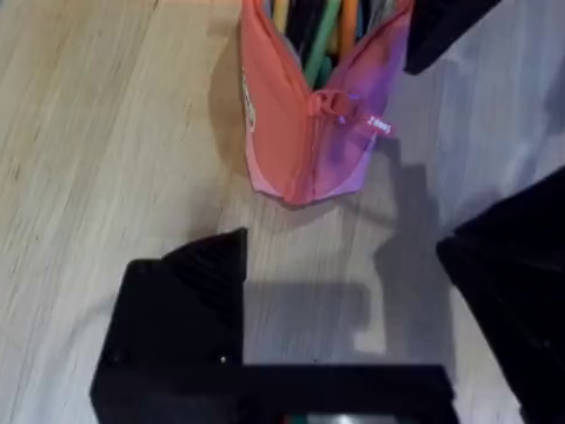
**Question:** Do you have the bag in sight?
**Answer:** yes

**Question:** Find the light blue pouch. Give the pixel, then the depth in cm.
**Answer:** no light blue pouch visible

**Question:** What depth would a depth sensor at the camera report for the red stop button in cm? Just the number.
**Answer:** not in frame

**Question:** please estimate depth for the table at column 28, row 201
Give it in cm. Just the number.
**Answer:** 28.2

